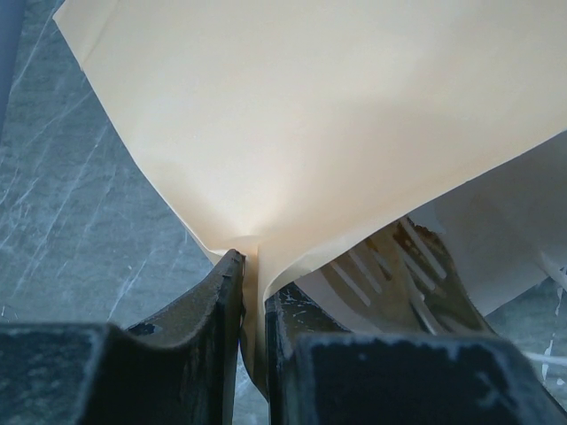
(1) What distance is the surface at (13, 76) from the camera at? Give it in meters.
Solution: 0.384 m.
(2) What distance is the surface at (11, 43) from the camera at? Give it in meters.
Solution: 0.387 m.
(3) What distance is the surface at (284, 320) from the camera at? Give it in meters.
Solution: 0.080 m.
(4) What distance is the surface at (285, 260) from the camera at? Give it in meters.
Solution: 0.123 m.
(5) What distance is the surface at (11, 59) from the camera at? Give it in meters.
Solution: 0.386 m.
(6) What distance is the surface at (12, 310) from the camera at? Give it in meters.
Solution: 0.367 m.
